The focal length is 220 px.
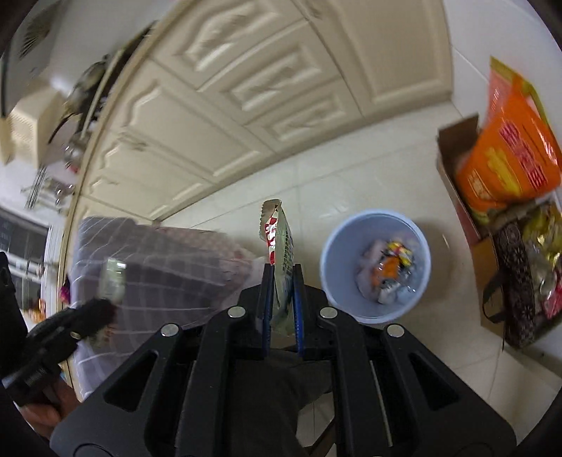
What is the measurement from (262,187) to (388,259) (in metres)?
0.66

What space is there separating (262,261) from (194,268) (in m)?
0.16

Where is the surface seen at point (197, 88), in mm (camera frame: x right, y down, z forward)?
(-266, -435, 544)

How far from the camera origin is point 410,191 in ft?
2.10

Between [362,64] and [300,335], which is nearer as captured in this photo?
[300,335]

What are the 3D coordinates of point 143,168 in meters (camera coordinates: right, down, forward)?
(-0.686, -0.289, 0.899)

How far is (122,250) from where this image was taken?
297mm

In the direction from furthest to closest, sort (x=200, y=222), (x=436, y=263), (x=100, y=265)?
(x=200, y=222), (x=436, y=263), (x=100, y=265)

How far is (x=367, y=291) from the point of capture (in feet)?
1.95

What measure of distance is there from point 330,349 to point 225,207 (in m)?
1.13

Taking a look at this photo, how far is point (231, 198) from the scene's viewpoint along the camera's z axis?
3.701 feet

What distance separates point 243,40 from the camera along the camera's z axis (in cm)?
40.8

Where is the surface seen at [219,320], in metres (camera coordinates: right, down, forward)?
(-0.023, 0.035, 0.076)

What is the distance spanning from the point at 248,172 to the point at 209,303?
31.85 inches

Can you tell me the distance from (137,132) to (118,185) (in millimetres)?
525

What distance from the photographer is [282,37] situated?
40.9 centimetres

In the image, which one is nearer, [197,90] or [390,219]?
[390,219]

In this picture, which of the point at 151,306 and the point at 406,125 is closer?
the point at 151,306

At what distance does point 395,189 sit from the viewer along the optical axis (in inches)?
26.46

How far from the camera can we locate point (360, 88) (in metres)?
0.58

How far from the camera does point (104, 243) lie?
288 mm

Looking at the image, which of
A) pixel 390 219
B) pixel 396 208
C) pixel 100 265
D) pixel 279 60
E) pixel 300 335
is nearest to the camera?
pixel 300 335

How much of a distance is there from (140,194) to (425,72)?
60.72 inches
